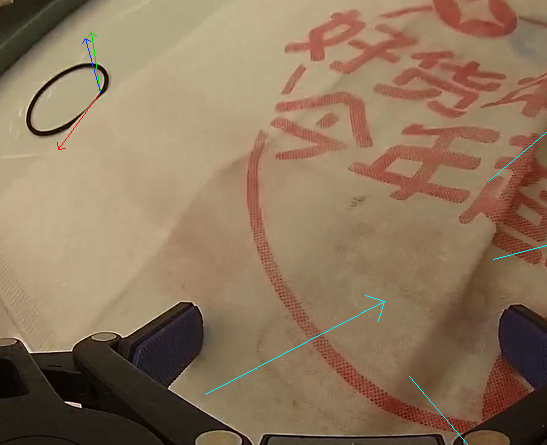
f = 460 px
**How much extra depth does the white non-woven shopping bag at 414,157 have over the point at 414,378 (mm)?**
~42 mm

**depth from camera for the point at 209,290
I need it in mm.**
~166 mm

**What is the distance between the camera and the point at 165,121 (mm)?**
~214 mm

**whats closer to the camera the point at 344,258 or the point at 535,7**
the point at 344,258

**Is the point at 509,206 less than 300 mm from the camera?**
yes

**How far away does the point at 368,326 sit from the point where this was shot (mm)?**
~150 mm

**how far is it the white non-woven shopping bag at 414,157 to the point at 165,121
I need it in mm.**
~118 mm

